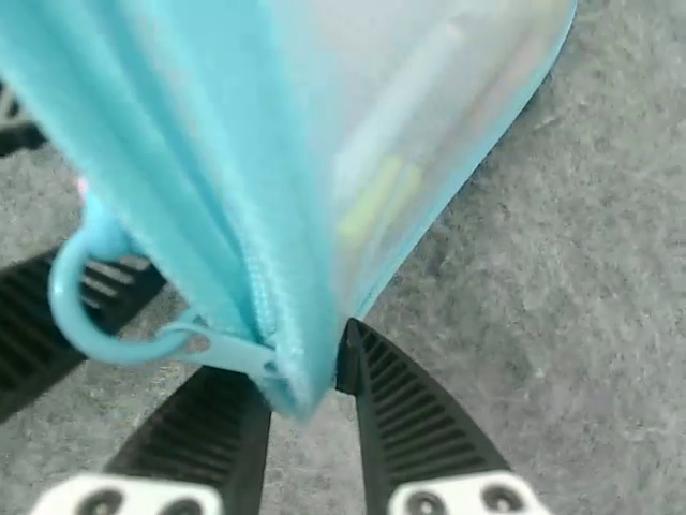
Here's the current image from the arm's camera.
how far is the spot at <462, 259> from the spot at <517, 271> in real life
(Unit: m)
0.026m
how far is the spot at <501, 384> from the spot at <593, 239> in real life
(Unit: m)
0.076m
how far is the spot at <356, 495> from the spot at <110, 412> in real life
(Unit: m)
0.108m
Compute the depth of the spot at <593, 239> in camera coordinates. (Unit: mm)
216mm
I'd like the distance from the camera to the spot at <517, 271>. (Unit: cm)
21.3cm
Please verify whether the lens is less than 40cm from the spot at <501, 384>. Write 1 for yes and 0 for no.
1
